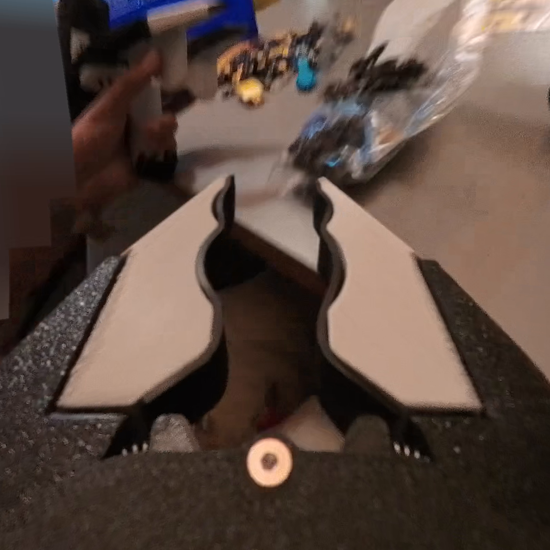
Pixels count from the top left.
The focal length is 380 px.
Could you estimate how far the point at (262, 89) is from the camera, in centimeters? Round it.
44 cm
how far away is the point at (421, 189) from the camera in this shot
Answer in centimeters. Round it.
24 cm
Guess how far the point at (102, 328) is from the lens. Answer in centimeters. Round it.
8 cm
Which is the closer of the two, the point at (249, 229) or the point at (142, 274)?
The point at (142, 274)
Who's closer to the camera, the point at (477, 449) or the point at (122, 181)?
The point at (477, 449)
